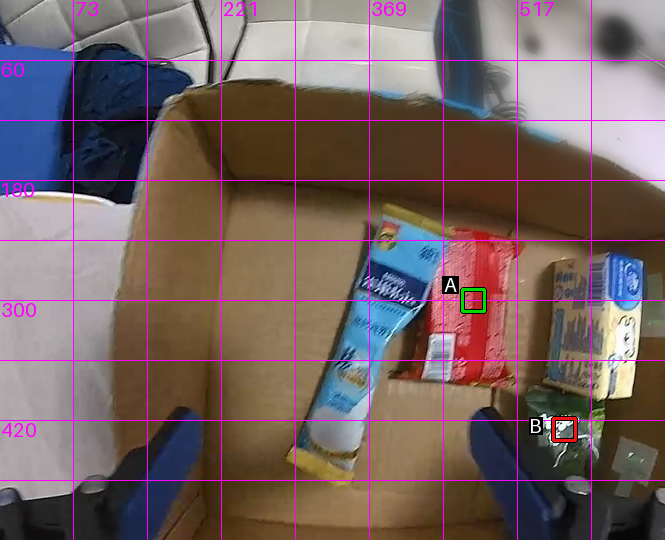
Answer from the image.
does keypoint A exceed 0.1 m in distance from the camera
yes
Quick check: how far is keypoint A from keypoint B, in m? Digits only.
0.116
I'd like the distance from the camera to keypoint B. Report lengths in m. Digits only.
0.190
